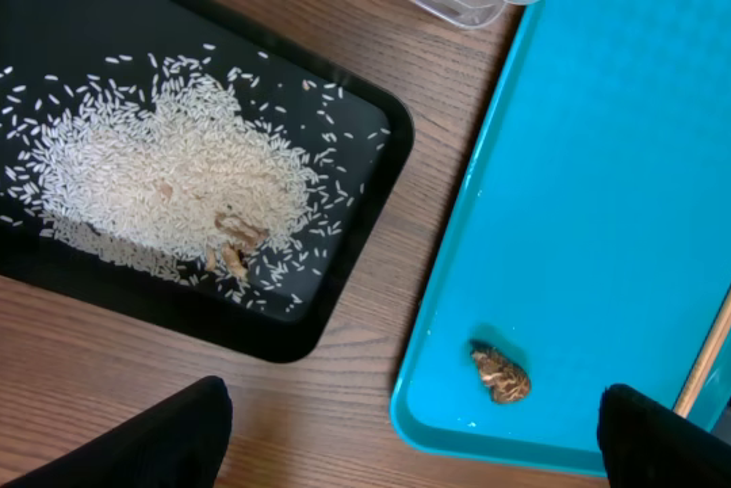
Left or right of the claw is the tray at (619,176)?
right
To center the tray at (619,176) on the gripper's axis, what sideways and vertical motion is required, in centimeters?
right by 14.9 cm / down by 2.5 cm
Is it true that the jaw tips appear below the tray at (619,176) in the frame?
yes
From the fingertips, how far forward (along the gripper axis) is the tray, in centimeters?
approx. 24.2 cm
